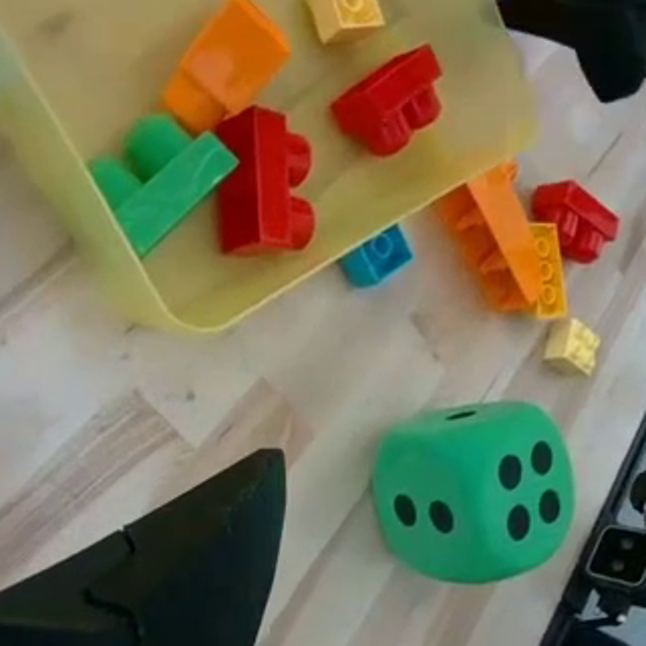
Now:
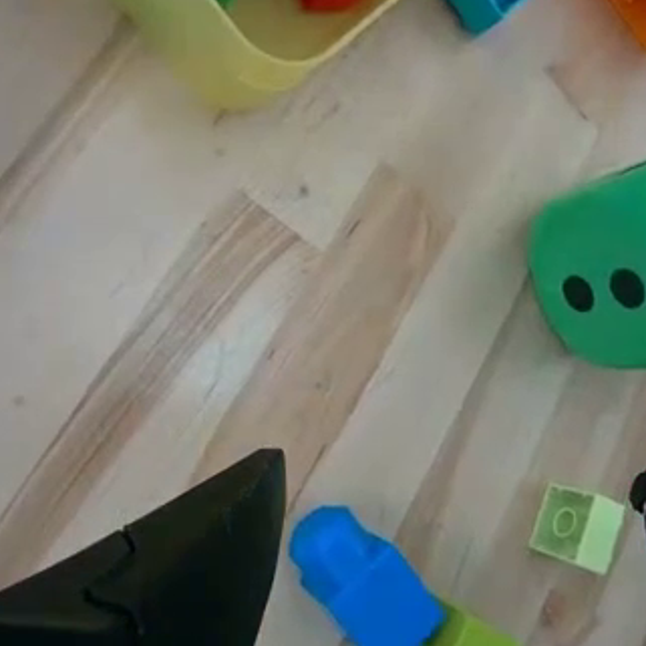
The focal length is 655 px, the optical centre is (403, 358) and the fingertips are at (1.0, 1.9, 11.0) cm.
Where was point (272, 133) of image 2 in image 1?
[173, 346]
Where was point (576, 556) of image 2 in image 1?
out of view
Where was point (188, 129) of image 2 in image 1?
[101, 335]
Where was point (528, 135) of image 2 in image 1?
[386, 369]
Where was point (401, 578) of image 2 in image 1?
out of view
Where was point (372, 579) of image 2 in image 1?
out of view
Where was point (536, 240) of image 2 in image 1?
[380, 458]
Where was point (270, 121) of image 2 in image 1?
[173, 336]
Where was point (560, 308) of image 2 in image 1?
[390, 519]
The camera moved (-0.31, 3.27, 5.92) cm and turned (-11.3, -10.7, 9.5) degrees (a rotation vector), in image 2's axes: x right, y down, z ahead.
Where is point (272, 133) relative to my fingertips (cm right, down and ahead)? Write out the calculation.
Same point in image 1: (173, 346)
Lens distortion: small
With the camera's turn undone = (173, 346) rotated by (11.3, 10.7, -9.5) degrees = (291, 246)
Disparity in y = 246 − 133 = 113 px
Pixels from centre = 246 − 358 = -112 px
Depth = (focal length × move down − pixels from centre × move ahead) ÷ disparity = (655 × 3.27 − (-112) × 5.92) ÷ 113 = (2141.85 − (-663.04)) ÷ 113 = 2804.89 ÷ 113 = 24.8 cm
Right of the camera = (x − centre x) × depth ÷ focal length = (272 − 403) × 24.8 ÷ 655 = -5.0 cm
Down from the camera = (y − centre y) × depth ÷ focal length = (133 − 358) × 24.8 ÷ 655 = -8.5 cm
From the fingertips = (right, down, depth) − fingertips = (-5.0, -8.5, 24.8) − (1.0, 1.9, 11.0) = (-6.0, -10.4, 13.8) cm
Between the fingers? no
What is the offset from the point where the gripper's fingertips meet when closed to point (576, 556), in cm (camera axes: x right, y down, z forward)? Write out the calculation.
Same point in image 1: out of view, so can't triangulate
Depth by eye ≈ 27.7 cm
Right of the camera = (x − centre x) × depth ÷ focal length = (576 − 403) × 27.7 ÷ 655 = 7.3 cm
Down from the camera = (y − centre y) × depth ÷ focal length = (556 − 358) × 27.7 ÷ 655 = 8.4 cm
From the fingertips = (right, down, depth) − fingertips = (7.3, 8.4, 27.7) − (1.0, 1.9, 11.0) = (6.3, 6.5, 16.7) cm
Between the fingers? no
